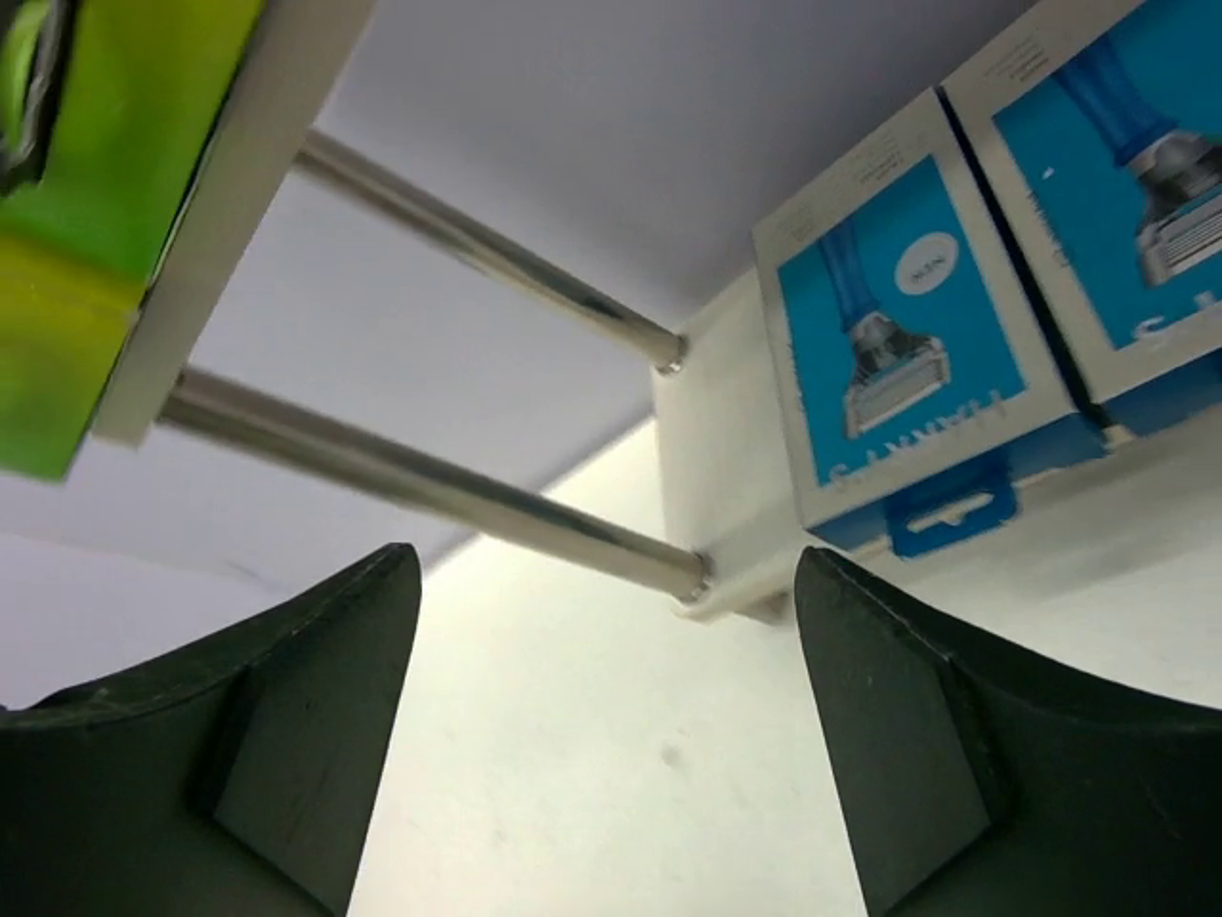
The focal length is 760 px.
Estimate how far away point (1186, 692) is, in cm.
27.5
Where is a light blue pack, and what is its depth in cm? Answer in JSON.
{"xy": [927, 402], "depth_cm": 29.2}
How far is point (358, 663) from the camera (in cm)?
11.5
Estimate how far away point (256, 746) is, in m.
0.08
